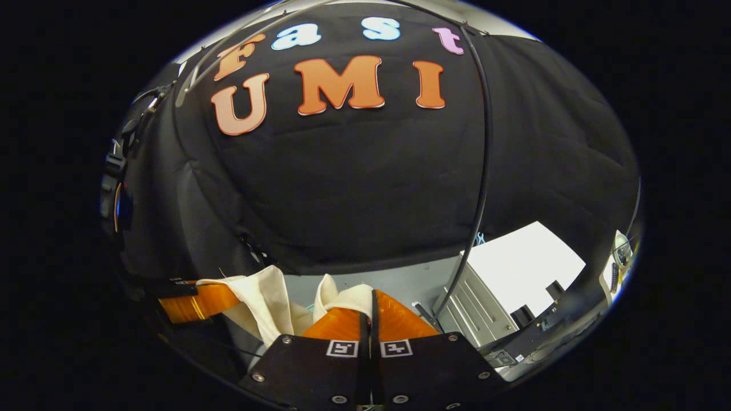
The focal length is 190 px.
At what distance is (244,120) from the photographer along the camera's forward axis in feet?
1.893

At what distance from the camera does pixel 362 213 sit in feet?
3.013

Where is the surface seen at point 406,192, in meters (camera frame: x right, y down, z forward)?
(0.197, -0.101, 0.887)

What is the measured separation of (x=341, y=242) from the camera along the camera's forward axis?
100.7cm

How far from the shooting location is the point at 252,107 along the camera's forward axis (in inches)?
21.71

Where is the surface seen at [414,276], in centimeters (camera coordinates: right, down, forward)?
(31.0, 50.1, 110.1)

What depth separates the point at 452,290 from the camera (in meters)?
0.606

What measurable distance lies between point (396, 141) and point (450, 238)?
2.646ft

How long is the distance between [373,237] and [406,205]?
0.912 feet

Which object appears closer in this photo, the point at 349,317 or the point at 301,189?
the point at 349,317

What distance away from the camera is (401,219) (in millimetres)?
972

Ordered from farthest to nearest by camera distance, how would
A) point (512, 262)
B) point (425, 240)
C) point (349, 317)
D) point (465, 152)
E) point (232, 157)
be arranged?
point (425, 240) > point (465, 152) > point (232, 157) > point (512, 262) > point (349, 317)

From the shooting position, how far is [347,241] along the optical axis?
1005mm

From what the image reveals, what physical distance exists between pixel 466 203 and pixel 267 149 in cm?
112.4

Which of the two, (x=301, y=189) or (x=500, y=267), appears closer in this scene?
(x=500, y=267)

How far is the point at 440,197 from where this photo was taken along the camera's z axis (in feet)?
3.075

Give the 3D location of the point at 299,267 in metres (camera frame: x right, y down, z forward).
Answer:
(-0.467, 0.448, 1.128)

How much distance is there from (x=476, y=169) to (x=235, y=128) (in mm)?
1270

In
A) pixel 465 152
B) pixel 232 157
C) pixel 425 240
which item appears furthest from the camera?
pixel 425 240

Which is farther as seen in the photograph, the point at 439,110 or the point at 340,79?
the point at 439,110

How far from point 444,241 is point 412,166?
2.106ft

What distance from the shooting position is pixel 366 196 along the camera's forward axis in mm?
868

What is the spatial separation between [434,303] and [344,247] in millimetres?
681
